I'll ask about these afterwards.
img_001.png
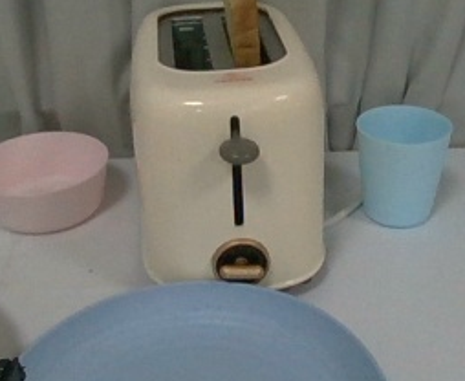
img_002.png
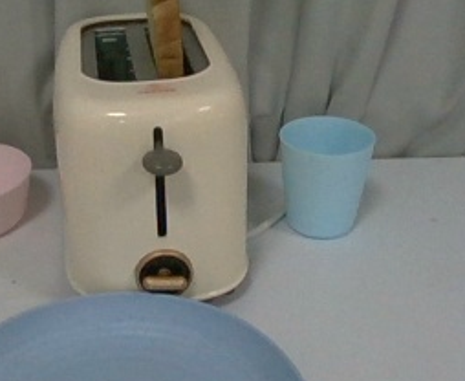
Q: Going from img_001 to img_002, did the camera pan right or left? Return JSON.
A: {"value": "right"}
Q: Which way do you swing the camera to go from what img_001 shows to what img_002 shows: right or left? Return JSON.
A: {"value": "right"}
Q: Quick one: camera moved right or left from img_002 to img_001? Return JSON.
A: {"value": "left"}
